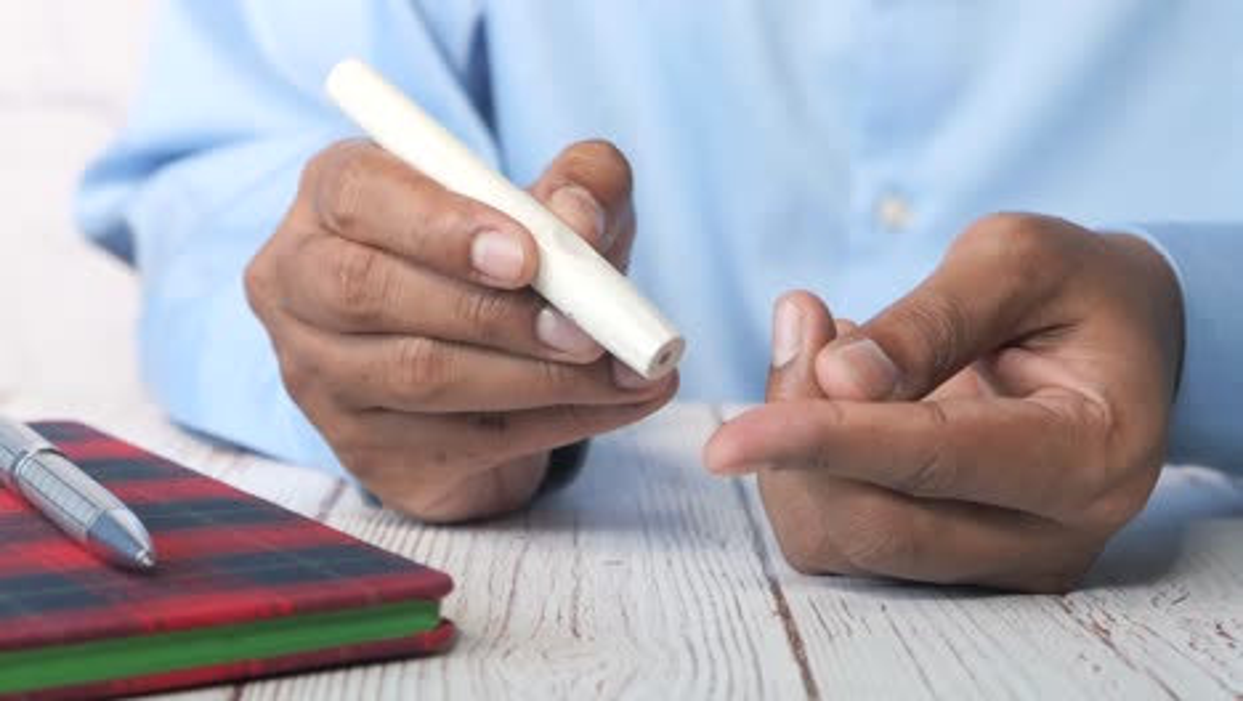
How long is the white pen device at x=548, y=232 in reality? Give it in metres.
About 0.098 meters

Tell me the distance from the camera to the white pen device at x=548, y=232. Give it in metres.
About 0.626 meters

